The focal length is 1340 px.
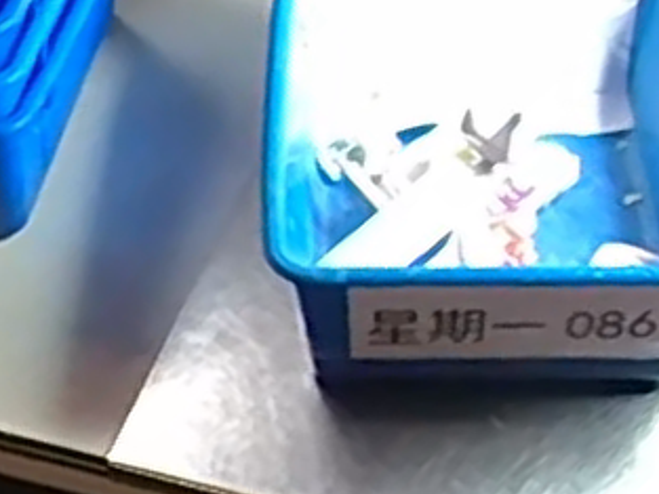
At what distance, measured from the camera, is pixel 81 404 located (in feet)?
1.534

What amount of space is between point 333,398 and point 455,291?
6.9 cm

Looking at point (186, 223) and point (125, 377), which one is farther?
point (186, 223)

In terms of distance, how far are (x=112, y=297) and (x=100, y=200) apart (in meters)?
0.055

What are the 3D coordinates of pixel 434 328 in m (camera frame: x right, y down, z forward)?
(0.035, 0.027, 0.441)

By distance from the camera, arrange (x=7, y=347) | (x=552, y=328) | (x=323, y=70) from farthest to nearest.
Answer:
(x=323, y=70)
(x=7, y=347)
(x=552, y=328)

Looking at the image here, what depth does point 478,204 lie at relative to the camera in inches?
19.92

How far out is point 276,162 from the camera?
44.6 cm

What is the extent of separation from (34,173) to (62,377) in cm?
8.4

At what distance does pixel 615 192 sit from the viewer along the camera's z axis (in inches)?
20.83

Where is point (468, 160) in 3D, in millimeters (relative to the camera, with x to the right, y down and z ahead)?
(52, -32, 499)

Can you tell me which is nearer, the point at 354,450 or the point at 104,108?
the point at 354,450

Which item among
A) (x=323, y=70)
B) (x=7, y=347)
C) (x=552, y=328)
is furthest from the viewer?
(x=323, y=70)

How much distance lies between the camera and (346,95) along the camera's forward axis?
1.843 ft

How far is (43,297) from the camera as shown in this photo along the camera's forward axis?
50.6 cm

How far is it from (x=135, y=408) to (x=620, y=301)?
0.168 m

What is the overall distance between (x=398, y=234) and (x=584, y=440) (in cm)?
10.2

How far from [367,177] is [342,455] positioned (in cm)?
11.4

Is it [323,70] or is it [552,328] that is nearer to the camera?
[552,328]

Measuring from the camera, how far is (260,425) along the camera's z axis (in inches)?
17.97

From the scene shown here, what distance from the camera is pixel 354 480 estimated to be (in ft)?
1.464

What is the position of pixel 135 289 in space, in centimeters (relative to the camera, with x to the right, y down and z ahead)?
(-7.3, 1.6, 50.6)

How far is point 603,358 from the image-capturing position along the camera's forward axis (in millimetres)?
456
